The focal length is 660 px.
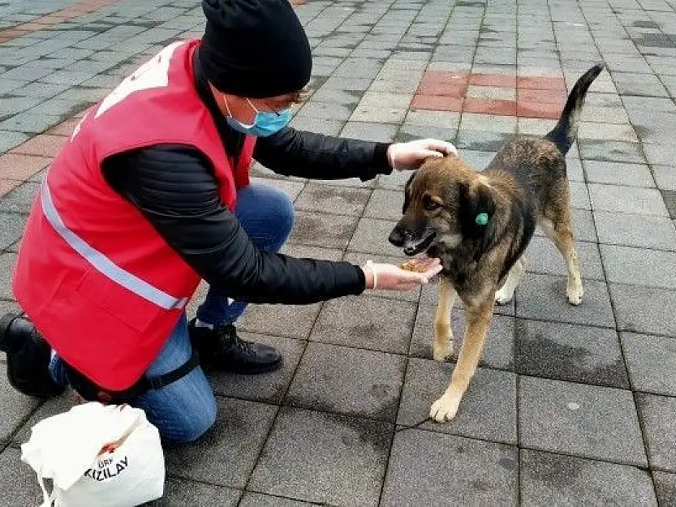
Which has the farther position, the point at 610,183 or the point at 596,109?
the point at 596,109

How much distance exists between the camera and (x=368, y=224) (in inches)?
193

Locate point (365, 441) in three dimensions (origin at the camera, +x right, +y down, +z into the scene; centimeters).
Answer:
(12, 85, 298)

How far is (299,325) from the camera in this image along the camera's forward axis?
148 inches

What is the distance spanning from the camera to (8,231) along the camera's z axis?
461cm

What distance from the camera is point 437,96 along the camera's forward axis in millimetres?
7608

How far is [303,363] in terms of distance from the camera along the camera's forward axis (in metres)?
3.46

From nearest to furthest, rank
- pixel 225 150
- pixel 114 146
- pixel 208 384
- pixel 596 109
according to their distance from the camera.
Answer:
pixel 114 146 < pixel 225 150 < pixel 208 384 < pixel 596 109

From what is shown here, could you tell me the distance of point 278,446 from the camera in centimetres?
293

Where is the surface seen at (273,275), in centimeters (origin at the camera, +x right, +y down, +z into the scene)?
(-24, 8, 246)

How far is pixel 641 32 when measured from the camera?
10868 mm

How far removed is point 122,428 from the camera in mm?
2343

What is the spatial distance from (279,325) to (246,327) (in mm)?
189

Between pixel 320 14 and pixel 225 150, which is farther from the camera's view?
pixel 320 14

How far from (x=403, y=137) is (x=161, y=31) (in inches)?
228

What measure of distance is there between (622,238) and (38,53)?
7938 mm

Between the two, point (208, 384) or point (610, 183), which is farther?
point (610, 183)

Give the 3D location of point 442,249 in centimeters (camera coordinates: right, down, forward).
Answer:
(49, -2, 312)

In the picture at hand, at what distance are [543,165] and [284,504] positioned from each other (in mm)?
2338

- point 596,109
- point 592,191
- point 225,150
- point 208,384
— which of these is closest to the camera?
point 225,150

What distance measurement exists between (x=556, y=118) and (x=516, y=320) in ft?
12.4

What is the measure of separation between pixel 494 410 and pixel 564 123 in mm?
1898

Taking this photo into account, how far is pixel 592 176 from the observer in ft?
18.8
